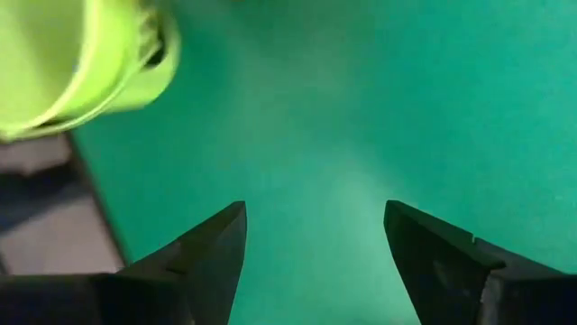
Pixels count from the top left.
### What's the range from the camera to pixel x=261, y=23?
25.8 cm

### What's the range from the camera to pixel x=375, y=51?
24.7 cm

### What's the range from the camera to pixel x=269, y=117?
27.0 cm

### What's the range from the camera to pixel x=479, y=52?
23.4 cm

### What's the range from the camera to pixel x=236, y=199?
28.8 cm

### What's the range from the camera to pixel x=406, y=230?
9.0 cm

